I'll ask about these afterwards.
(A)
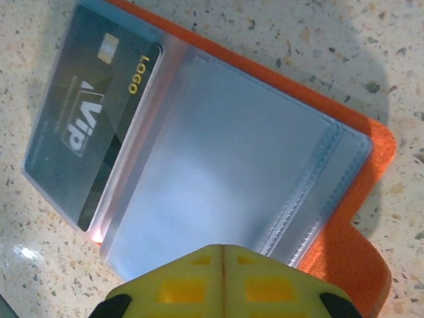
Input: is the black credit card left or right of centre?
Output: left
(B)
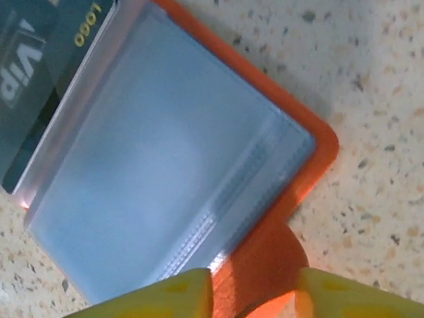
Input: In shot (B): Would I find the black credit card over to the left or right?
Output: left
